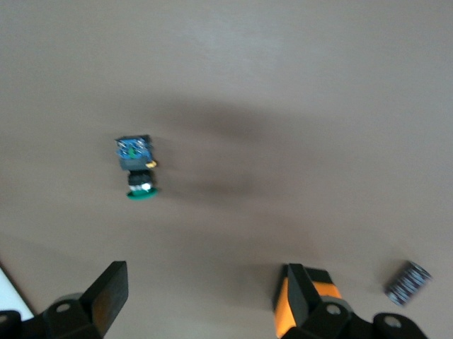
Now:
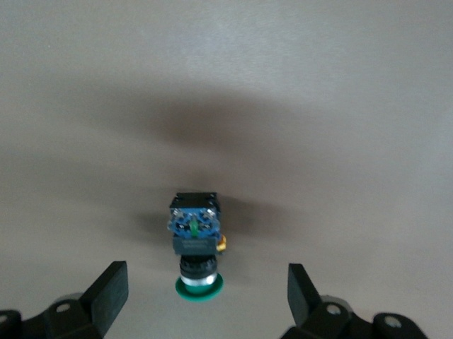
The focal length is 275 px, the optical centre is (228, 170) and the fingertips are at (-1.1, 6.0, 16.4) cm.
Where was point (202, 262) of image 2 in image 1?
[139, 174]
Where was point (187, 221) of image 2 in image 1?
[127, 149]
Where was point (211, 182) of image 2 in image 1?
[144, 127]
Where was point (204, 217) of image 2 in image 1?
[137, 145]
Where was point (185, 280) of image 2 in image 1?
[131, 188]
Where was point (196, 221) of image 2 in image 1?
[131, 148]
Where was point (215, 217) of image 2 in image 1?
[143, 145]
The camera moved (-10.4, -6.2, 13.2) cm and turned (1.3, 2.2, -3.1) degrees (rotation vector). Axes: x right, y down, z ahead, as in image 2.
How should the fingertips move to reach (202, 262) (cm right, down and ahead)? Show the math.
Same point in image 1: (139, 174)
Lens distortion: small
Corrected for the turn = (139, 174) rotated by (-1.3, -2.2, 3.1) degrees = (127, 175)
Disparity in y = 175 - 262 = -87 px
Pixels from centre = 175 - 170 = 5 px
Depth = (focal length * move down - pixels from centre * move ahead) / disparity = (275 * (-6.2) - 5 * 13.2) / (-87) = (-1705 - 66) / (-87) = -1771 / (-87) = 20.4 cm
Right of the camera = (x - centre x) * depth / focal length = (202 - 228) * 20.4 / 275 = -1.9 cm
Down from the camera = (y - centre y) * depth / focal length = (262 - 170) * 20.4 / 275 = 6.8 cm
From the fingertips = (right, down, depth) - fingertips = (-1.9, 6.8, 20.4) - (-1.1, 6.0, 16.4) = (-0.8, 0.8, 4.0) cm
Between the fingers? no
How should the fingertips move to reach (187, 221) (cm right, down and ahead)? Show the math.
Same point in image 1: (127, 149)
Lens distortion: small
Corrected for the turn = (127, 149) rotated by (-1.3, -2.2, 3.1) degrees = (116, 149)
Disparity in y = 149 - 221 = -72 px
Pixels from centre = 149 - 170 = -21 px
Depth = (focal length * move down - pixels from centre * move ahead) / disparity = (275 * (-6.2) - (-21) * 13.2) / (-72) = (-1705 - (-277.2)) / (-72) = -1427.8 / (-72) = 19.8 cm
Right of the camera = (x - centre x) * depth / focal length = (187 - 228) * 19.8 / 275 = -3.0 cm
Down from the camera = (y - centre y) * depth / focal length = (221 - 170) * 19.8 / 275 = 3.7 cm
From the fingertips = (right, down, depth) - fingertips = (-3.0, 3.7, 19.8) - (-1.1, 6.0, 16.4) = (-1.9, -2.3, 3.4) cm
Between the fingers? no
